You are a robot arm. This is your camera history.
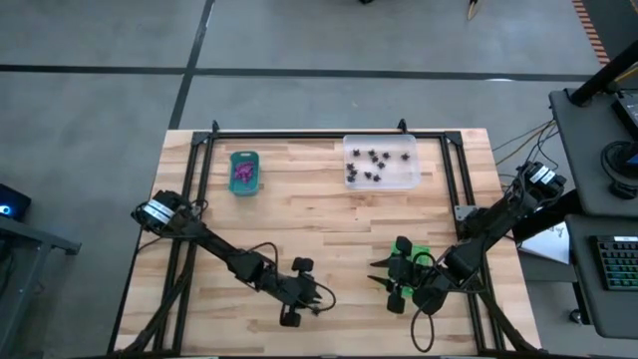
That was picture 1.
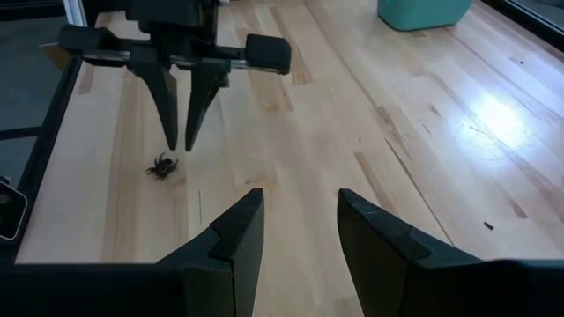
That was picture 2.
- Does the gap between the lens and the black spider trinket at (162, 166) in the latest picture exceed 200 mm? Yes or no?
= yes
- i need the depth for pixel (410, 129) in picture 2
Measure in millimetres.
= 336
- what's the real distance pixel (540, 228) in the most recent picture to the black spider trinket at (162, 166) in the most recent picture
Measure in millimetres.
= 363
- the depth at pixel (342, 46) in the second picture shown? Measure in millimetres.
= 452
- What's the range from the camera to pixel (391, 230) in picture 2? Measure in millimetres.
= 73
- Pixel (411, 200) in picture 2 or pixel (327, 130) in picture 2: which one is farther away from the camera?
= pixel (327, 130) in picture 2
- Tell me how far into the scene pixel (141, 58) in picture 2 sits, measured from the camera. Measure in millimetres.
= 231
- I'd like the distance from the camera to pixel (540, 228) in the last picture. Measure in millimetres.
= 257
